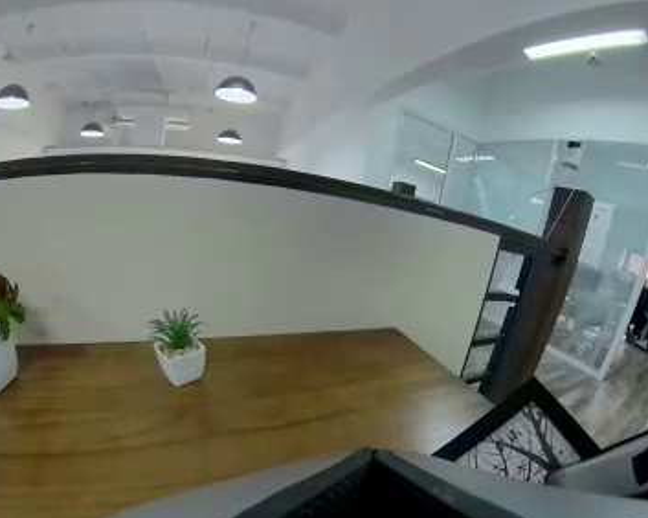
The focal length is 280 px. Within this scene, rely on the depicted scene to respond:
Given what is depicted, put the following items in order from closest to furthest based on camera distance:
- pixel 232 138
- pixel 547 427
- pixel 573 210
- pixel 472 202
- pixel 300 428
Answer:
pixel 547 427
pixel 300 428
pixel 573 210
pixel 472 202
pixel 232 138

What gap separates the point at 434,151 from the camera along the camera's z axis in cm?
332.9

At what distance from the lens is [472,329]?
0.671 metres

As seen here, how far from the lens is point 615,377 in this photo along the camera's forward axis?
5.579 ft

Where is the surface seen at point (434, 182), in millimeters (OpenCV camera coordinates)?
(1396, -1030, 3438)

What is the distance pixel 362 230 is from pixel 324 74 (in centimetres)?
404.9

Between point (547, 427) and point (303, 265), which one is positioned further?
point (303, 265)

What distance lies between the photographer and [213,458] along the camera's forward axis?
21.2cm

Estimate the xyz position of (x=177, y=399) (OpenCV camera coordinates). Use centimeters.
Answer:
(-17.9, 15.7, 28.4)

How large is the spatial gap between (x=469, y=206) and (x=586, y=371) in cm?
253.7

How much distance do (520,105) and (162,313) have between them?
3979 mm

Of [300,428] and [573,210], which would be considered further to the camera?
[573,210]

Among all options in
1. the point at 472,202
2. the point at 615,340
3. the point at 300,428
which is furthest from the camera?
the point at 472,202

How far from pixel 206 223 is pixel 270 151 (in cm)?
531.1

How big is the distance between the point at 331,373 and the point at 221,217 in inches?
11.10

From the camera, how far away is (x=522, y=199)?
2803 millimetres

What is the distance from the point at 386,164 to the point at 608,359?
312.3cm

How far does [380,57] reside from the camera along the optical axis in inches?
96.62

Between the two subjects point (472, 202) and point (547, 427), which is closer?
point (547, 427)

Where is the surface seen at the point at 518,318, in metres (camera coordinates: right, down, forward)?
(0.762, 0.211, 0.906)

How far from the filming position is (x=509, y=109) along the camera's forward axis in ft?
9.416

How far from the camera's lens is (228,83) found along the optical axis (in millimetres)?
3015

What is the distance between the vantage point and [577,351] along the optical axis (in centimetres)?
197.9
